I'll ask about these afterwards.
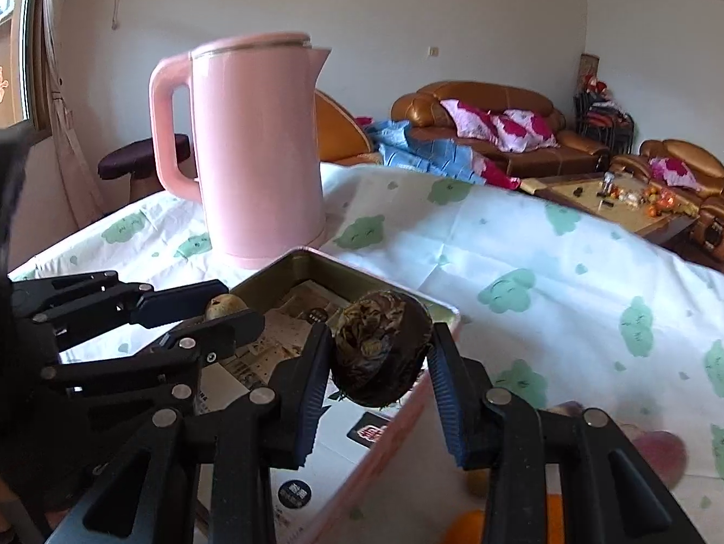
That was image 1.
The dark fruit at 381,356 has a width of 3.1 cm.
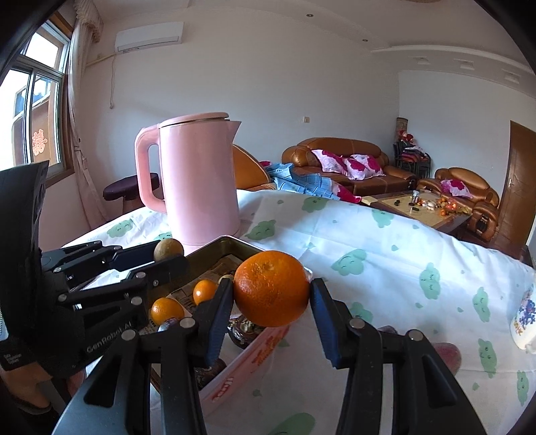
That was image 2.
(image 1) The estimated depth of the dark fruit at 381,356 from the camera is 9.8 cm.
